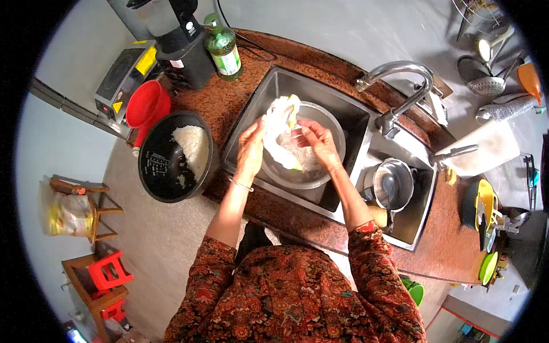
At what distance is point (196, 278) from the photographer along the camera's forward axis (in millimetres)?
252

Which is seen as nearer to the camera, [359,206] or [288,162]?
[359,206]

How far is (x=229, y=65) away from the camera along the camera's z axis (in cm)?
46.4

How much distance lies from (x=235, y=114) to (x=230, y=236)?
0.39 metres

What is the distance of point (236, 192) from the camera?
0.34 m

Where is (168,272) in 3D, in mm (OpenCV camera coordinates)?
(-1068, 904, 1159)

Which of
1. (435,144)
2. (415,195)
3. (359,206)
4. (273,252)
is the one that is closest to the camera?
(359,206)

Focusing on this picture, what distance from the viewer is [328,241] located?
505 mm

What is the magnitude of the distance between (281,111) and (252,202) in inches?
11.21

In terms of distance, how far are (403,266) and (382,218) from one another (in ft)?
0.74

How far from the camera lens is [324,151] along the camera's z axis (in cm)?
38.1

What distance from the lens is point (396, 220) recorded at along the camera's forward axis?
763 millimetres

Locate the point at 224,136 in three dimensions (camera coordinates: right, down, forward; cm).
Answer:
(-19.6, -11.9, 53.7)

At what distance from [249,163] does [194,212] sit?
3.944ft

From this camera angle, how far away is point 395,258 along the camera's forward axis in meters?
0.50

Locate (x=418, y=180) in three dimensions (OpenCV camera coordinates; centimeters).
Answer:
(61.3, 3.1, 64.4)

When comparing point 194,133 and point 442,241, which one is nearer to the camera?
point 194,133

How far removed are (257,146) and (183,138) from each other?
271mm

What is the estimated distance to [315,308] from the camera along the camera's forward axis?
0.19m

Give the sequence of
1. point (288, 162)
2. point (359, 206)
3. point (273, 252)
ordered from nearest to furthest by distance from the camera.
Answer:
point (359, 206) → point (273, 252) → point (288, 162)

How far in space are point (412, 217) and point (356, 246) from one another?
1.956 feet

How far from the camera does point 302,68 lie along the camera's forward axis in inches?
22.39
